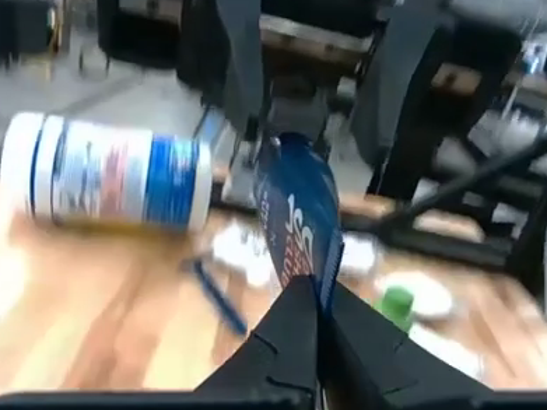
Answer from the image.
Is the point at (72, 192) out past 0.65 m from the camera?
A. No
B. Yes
A. No
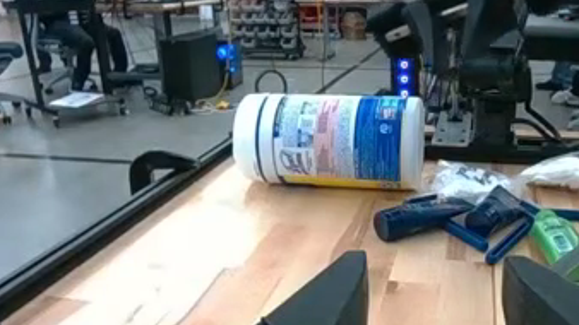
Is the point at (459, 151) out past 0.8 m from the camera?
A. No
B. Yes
A. No
